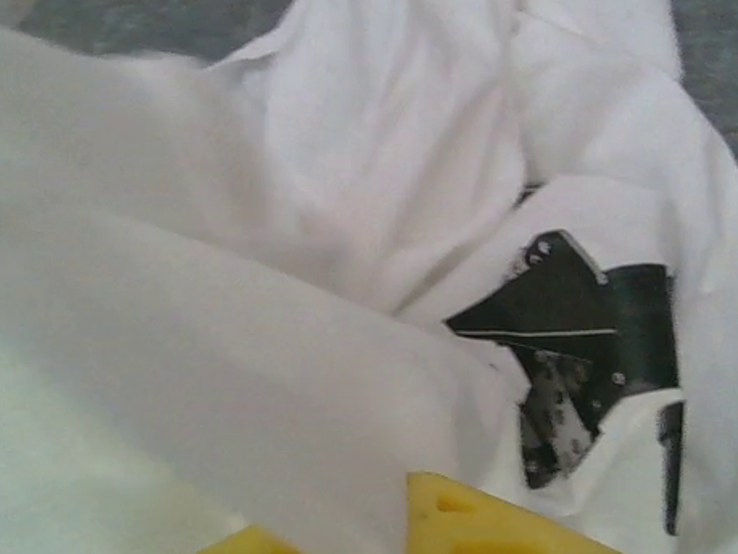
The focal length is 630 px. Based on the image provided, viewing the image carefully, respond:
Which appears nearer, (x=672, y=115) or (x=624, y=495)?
(x=624, y=495)

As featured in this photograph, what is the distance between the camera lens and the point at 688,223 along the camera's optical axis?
20.8cm

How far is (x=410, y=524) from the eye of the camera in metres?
0.07

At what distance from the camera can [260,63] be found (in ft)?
1.18

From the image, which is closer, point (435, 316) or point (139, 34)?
point (435, 316)

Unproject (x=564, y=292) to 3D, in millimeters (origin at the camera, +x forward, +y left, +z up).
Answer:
(185, -59, -5)

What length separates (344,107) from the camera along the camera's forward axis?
24.6 centimetres

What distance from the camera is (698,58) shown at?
0.26 m

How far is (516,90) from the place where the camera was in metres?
0.24

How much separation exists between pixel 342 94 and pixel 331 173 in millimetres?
37

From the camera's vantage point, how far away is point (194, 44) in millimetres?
411

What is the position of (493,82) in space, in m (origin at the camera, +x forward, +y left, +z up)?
(0.223, -0.045, 0.070)

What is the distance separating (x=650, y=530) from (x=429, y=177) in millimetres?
127

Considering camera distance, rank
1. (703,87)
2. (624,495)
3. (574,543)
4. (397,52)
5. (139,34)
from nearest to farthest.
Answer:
(574,543), (624,495), (397,52), (703,87), (139,34)

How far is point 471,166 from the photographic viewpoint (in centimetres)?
21.9

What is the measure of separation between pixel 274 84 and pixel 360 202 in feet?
0.30

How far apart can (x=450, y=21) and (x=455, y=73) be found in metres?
0.03

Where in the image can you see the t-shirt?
[208, 289]
